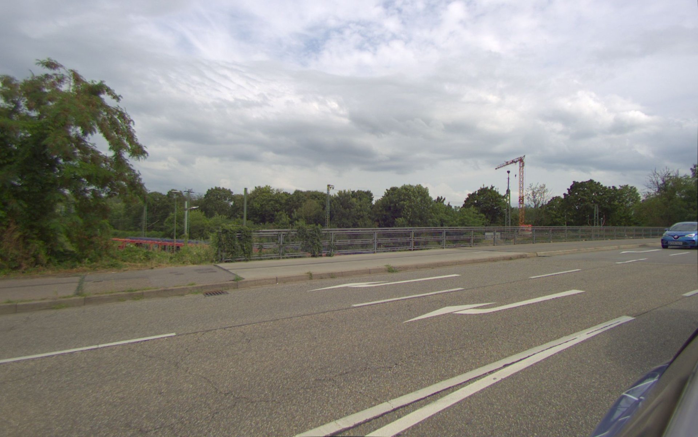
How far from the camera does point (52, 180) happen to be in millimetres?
9750

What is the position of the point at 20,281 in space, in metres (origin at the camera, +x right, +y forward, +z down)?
(-7.68, 8.56, 1.52)

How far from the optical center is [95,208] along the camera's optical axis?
11232mm

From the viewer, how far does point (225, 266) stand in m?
10.9

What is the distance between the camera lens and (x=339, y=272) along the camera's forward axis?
1030 cm

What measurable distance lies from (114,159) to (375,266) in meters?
7.83

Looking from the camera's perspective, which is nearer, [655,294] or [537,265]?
[655,294]

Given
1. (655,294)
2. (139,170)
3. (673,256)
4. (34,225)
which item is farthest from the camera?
(673,256)

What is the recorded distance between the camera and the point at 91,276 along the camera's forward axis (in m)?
9.26

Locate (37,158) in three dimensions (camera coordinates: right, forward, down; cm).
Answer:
(-807, 951, -142)

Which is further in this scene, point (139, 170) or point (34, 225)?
point (139, 170)

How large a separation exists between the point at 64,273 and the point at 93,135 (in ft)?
13.4

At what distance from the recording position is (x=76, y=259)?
11391mm

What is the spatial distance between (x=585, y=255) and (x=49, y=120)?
62.9 feet

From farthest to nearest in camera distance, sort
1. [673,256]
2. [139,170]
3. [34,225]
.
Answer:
[673,256] > [139,170] > [34,225]

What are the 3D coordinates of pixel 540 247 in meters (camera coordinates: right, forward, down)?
(9.78, 18.00, 1.60)

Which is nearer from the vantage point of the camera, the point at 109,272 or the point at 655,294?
the point at 655,294

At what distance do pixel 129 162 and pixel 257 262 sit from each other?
5202 millimetres

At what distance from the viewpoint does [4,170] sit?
9.20 metres

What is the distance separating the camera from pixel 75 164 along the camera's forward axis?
9843 mm

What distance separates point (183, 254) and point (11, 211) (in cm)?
451

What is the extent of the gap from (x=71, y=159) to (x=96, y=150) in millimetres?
2140

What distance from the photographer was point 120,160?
31.8 ft
